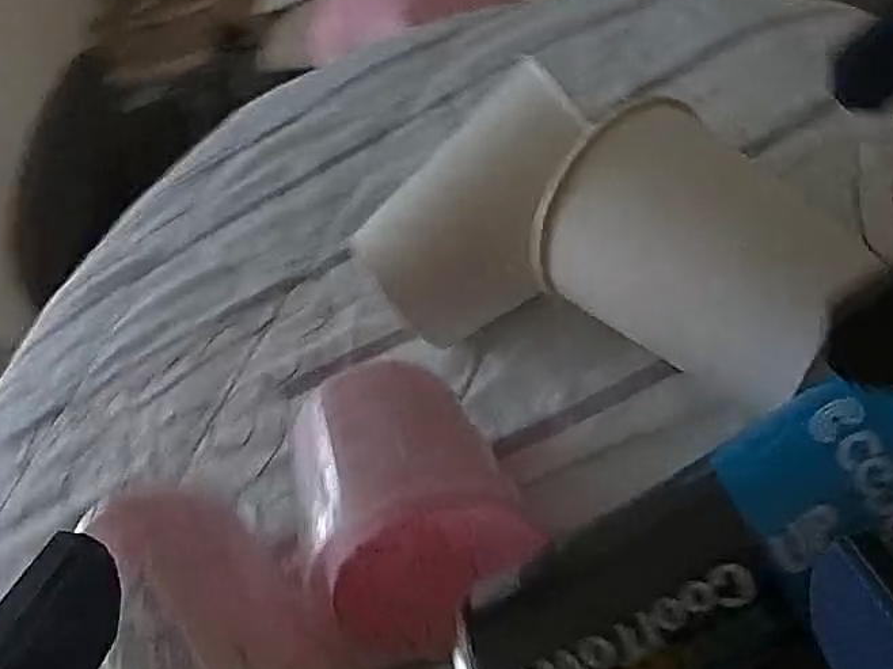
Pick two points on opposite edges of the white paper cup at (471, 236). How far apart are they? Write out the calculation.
Physical size ≈ 8.5 cm
Endpoints: (399, 312), (585, 118)
Size in pixels = √((585 - 399)² + (312 - 118)²) = 269 px
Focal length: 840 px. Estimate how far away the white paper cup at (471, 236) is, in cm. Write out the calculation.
Distance = focal length · physical size / size in pixels = 840 · 8.5 / 269 = 26.5 cm
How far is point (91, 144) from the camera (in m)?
1.759
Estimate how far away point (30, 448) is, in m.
0.380
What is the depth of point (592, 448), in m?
0.248
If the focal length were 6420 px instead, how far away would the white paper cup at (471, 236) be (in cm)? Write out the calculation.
Distance = focal length · physical size / size in pixels = 6420 · 8.5 / 269 = 202.9 cm
